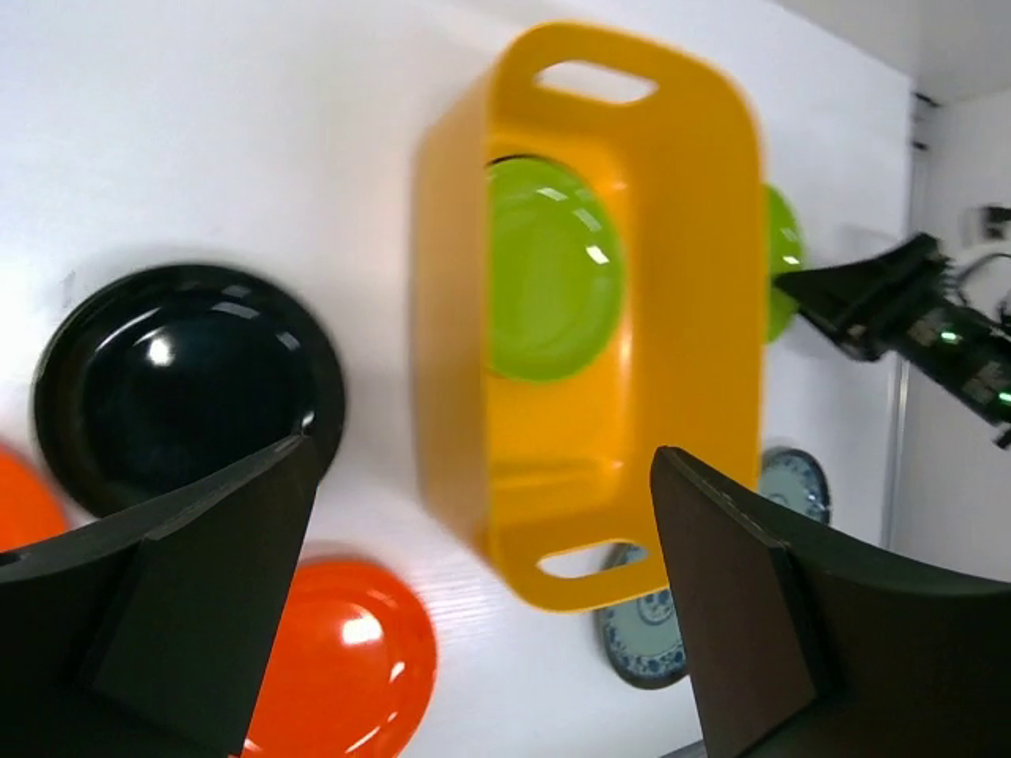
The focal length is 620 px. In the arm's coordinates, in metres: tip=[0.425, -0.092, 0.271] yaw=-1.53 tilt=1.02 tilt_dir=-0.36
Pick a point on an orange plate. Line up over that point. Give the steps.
Orange plate: pixel (349, 679)
Going straight down, the gripper lands at: (271, 419)
Gap right in the image: about 0.052 m
Gap up in the image: about -0.165 m
Image right, in the arm's axes = (cos(yaw), sin(yaw)) = (cos(-1.53), sin(-1.53)) = (0.041, -0.999)
Image up, in the arm's axes = (-sin(yaw), cos(yaw)) = (0.999, 0.041)
Move = gap right * image right + gap up * image up = 0.052 * (0.041, -0.999) + (-0.165) * (0.999, 0.041) = (-0.163, -0.059) m
Goal = tip + move = (0.425, -0.092) + (-0.163, -0.059) = (0.262, -0.151) m
Length of the move = sqrt((-0.163)^2 + (-0.059)^2) = 0.173 m
Already lined up (within 0.02 m)? 0.173 >= 0.02, so no
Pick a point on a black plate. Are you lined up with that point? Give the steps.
Black plate: pixel (184, 367)
Going straight down, the gripper lands at: (271, 419)
Gap right in the image: about -0.045 m
Gap up in the image: about 0.028 m
Image right, in the arm's axes = (cos(yaw), sin(yaw)) = (cos(-1.53), sin(-1.53)) = (0.041, -0.999)
Image up, in the arm's axes = (-sin(yaw), cos(yaw)) = (0.999, 0.041)
Move = gap right * image right + gap up * image up = -0.045 * (0.041, -0.999) + 0.028 * (0.999, 0.041) = (0.026, 0.046) m
Goal = tip + move = (0.425, -0.092) + (0.026, 0.046) = (0.451, -0.046) m
Length of the move = sqrt(0.026^2 + 0.046^2) = 0.053 m
Lined up (within 0.02 m)? 0.053 >= 0.02, so no
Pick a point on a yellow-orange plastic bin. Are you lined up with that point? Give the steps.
Yellow-orange plastic bin: pixel (534, 469)
Going straight down, the gripper lands at: (271, 419)
Gap right in the image: about 0.187 m
Gap up in the image: about -0.041 m
Image right, in the arm's axes = (cos(yaw), sin(yaw)) = (cos(-1.53), sin(-1.53)) = (0.041, -0.999)
Image up, in the arm's axes = (-sin(yaw), cos(yaw)) = (0.999, 0.041)
Move = gap right * image right + gap up * image up = 0.187 * (0.041, -0.999) + (-0.041) * (0.999, 0.041) = (-0.033, -0.188) m
Goal = tip + move = (0.425, -0.092) + (-0.033, -0.188) = (0.392, -0.280) m
Length of the move = sqrt((-0.033)^2 + (-0.188)^2) = 0.191 m
Lined up (within 0.02 m)? 0.191 >= 0.02, so no
